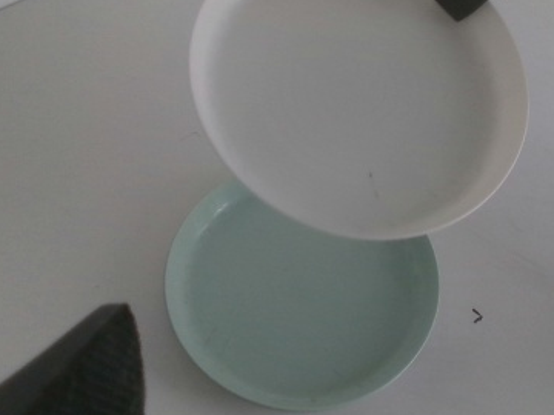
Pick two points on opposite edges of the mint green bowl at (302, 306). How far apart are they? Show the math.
Actual span ≈ 18.5 cm
Edge pixels: (167, 269), (422, 343)
Span in pixels = √((422 - 167)² + (343 - 269)²) = 266 px
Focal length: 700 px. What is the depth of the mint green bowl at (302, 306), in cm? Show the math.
Distance = focal length × actual span / span in pixels = 700 × 18.5 / 266 = 48.7 cm
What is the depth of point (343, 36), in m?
0.40
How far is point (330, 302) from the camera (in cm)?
50.8
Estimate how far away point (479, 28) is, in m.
0.39
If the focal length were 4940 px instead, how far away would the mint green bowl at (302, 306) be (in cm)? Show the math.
Distance = focal length × actual span / span in pixels = 4940 × 18.5 / 266 = 343.6 cm
